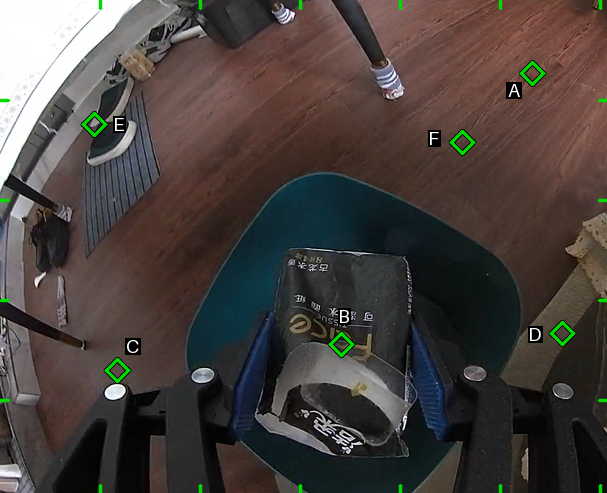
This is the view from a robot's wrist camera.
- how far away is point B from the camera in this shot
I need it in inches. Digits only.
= 4.0
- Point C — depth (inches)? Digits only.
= 25.6
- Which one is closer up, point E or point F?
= point F
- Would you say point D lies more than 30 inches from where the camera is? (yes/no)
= no
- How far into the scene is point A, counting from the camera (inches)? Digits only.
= 18.7
